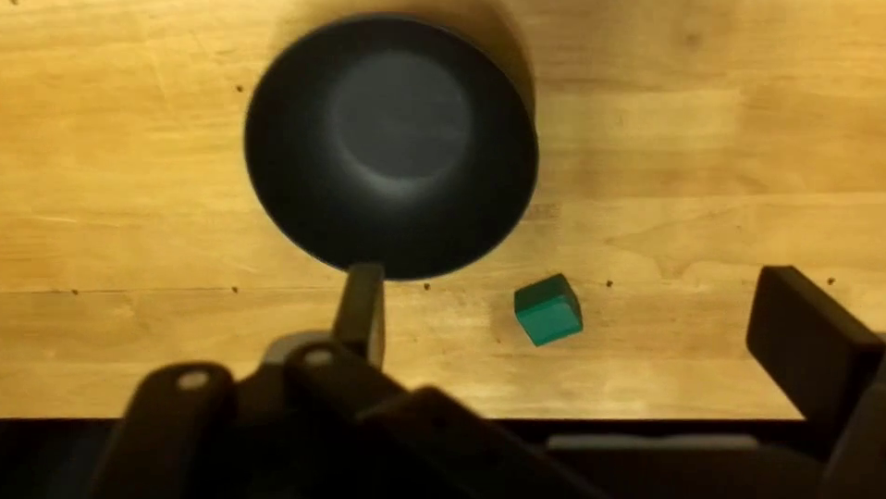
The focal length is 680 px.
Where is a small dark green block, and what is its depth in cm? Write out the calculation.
Pixel: (546, 300)
Opposite edges: (519, 322), (577, 299)
Apparent size = √((577 − 519)² + (322 − 299)²) = 62 px
Physical size ≈ 5.1 cm
Depth = focal length × physical size ÷ apparent size = 680 × 5.1 ÷ 62 = 55.9 cm
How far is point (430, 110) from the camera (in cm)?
47.3
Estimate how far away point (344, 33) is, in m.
0.412
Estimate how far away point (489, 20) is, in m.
0.442
